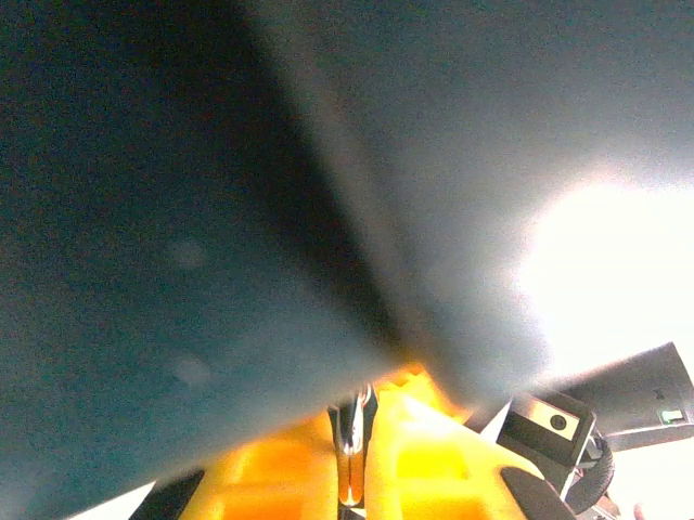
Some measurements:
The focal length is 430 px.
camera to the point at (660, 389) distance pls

20.4 centimetres

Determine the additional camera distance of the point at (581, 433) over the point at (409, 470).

9.8 centimetres

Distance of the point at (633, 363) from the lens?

21.1 centimetres

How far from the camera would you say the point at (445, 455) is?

6.9 centimetres

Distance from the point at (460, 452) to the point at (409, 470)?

0.9 centimetres

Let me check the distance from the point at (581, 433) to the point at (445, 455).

12.7 centimetres

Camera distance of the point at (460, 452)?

6.8 centimetres

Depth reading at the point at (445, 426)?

7.6 centimetres

